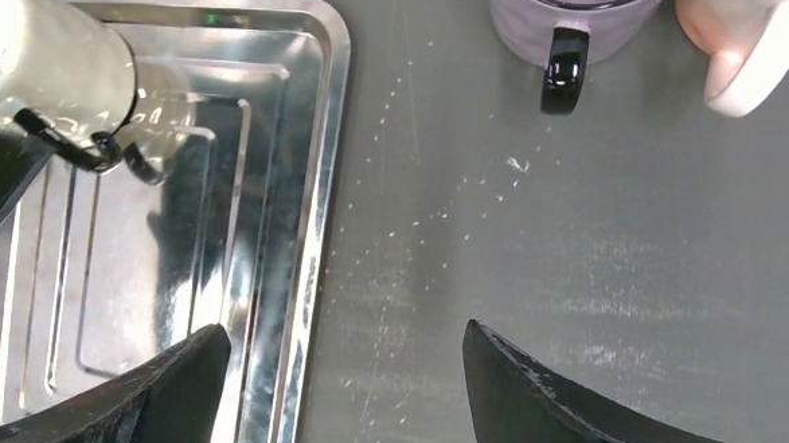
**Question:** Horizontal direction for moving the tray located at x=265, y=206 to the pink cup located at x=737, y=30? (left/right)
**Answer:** Right.

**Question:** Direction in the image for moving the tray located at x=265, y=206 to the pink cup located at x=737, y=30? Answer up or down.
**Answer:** Up.

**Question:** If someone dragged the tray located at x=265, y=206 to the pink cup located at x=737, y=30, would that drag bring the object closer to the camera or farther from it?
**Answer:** Closer.

